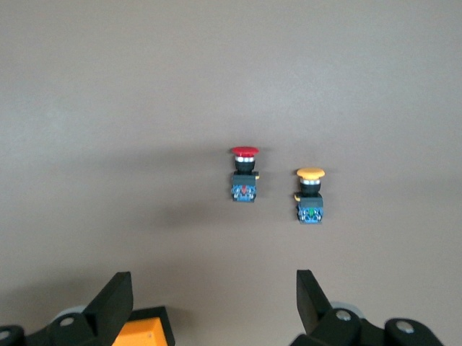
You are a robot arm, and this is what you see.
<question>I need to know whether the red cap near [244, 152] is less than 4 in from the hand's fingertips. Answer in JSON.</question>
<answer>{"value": false}</answer>
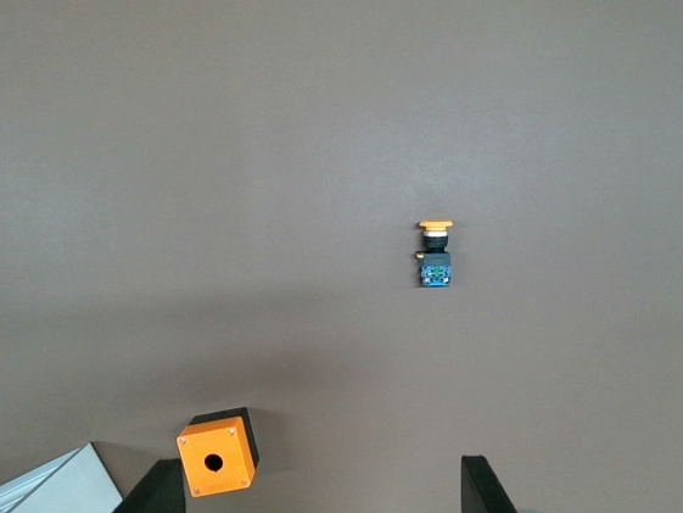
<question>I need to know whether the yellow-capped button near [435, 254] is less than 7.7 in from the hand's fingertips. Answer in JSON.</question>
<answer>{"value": false}</answer>
